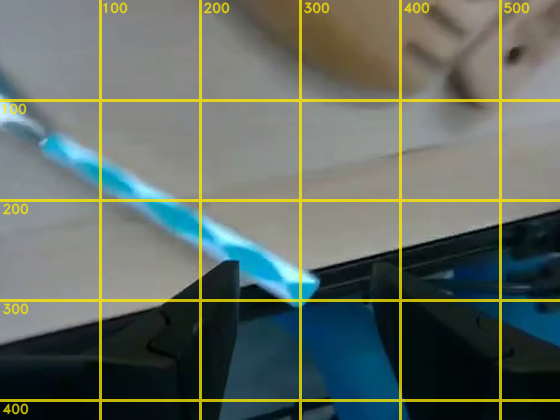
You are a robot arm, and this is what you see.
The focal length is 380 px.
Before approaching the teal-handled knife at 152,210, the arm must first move 5.2 cm to the left and 1.0 cm up.
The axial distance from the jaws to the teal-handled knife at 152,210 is 3.1 cm.
